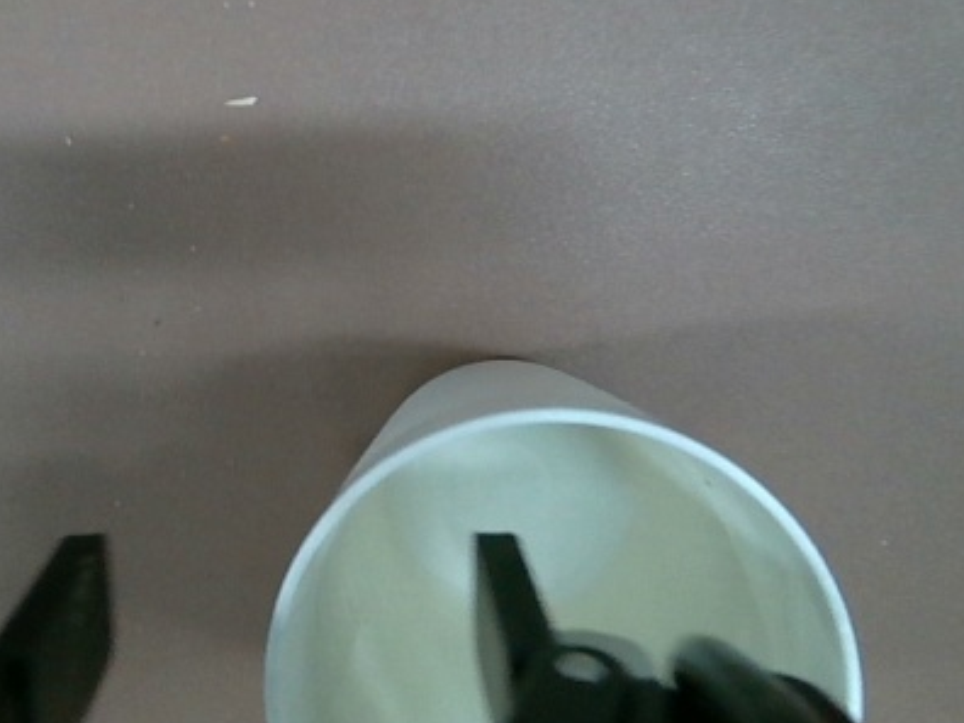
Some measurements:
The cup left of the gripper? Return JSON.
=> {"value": false}
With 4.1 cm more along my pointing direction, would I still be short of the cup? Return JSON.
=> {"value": false}
